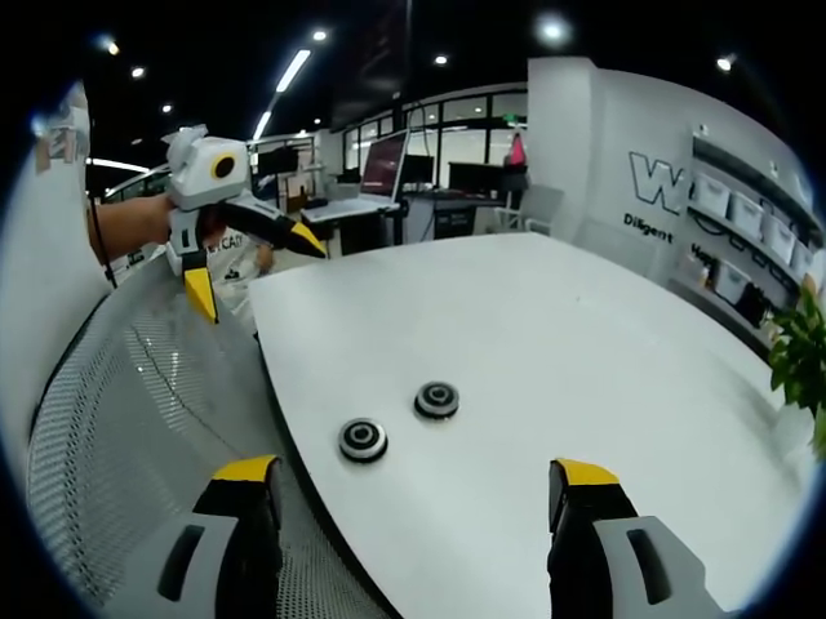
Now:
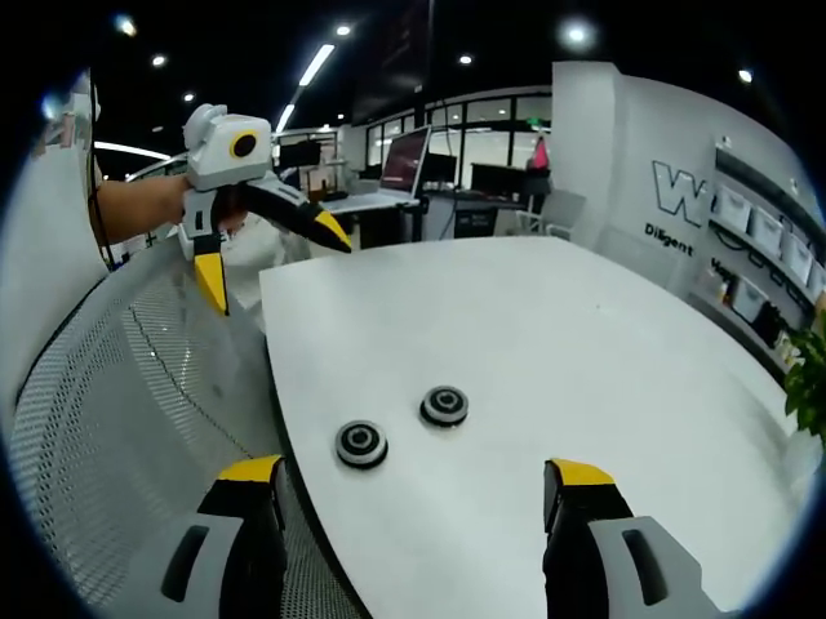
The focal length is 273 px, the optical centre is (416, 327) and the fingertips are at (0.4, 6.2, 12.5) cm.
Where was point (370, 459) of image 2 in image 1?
[371, 453]
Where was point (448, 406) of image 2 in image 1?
[440, 400]
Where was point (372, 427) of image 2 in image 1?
[372, 424]
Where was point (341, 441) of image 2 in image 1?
[344, 438]
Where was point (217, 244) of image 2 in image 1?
[203, 259]
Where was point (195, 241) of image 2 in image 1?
[183, 258]
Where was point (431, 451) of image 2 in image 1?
[427, 444]
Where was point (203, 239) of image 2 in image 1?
[190, 255]
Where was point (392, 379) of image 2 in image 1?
[383, 380]
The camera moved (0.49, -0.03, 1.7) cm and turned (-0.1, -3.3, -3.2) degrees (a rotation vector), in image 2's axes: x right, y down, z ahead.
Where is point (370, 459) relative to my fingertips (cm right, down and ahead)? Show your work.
In image 1: (371, 453)
Lens distortion: small
With the camera's turn undone = (371, 453) rotated by (0.1, 3.3, 3.2) degrees = (380, 449)
Parallax in x = 380 - 370 = 10 px
Pixels from centre = 380 - 416 = -36 px
Depth = (focal length · move right - pixels from centre · move ahead) / parallax = (273 · 0.49 - (-36) · 1.7) / 10 = (133.77 - (-61.2)) / 10 = 194.97 / 10 = 19.5 cm
Right of the camera ≈ -3.6 cm
Down from the camera ≈ 10.4 cm
From the fingertips = (right, down, depth) - fingertips = (-3.6, 10.4, 19.5) - (0.4, 6.2, 12.5) = (-4.0, 4.2, 7.0) cm
If I closed now, would that point be between the fingertips? no
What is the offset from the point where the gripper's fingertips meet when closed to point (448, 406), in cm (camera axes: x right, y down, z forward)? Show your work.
In image 1: (440, 400)
Lens distortion: small
With the camera's turn undone = (440, 400) rotated by (0.1, 3.3, 3.2) degrees = (452, 402)
Parallax in x = 452 - 448 = 4 px, too small to triangulate
Estimated depth ≈ 23.8 cm
Right of the camera ≈ 2.9 cm
Down from the camera ≈ 7.1 cm
From the fingertips = (right, down, depth) - fingertips = (2.9, 7.1, 23.8) - (0.4, 6.2, 12.5) = (2.5, 0.9, 11.3) cm
If I closed now, would that point be between the fingertips? no
